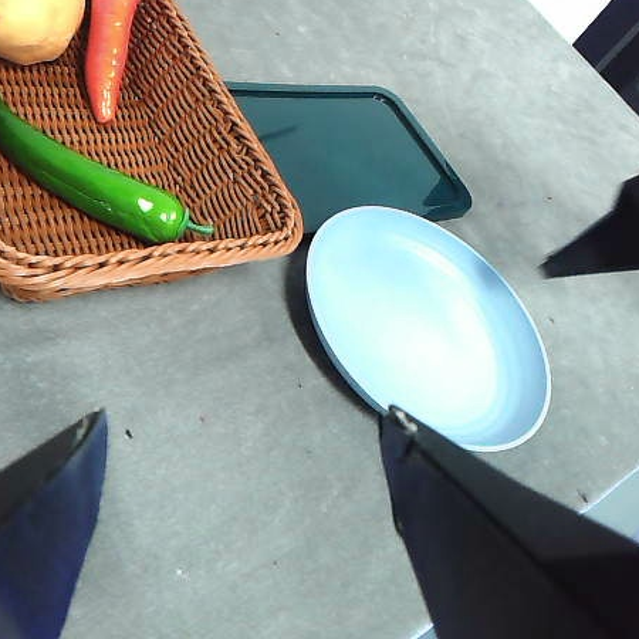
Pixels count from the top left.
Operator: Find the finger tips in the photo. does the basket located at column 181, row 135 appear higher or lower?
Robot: higher
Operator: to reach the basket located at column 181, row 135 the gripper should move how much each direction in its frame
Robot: 44 millimetres to the left; 22 millimetres up; 336 millimetres forward
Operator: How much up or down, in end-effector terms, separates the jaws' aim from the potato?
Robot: 104 millimetres up
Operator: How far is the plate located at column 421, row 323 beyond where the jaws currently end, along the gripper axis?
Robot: about 326 millimetres
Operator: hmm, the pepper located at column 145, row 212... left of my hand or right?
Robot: left
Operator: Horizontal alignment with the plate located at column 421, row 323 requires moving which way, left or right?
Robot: right
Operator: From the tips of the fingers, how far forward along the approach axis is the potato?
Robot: about 312 millimetres
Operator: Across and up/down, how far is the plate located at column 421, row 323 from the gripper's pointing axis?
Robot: 129 millimetres to the right; 112 millimetres down
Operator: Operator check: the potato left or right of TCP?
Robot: left
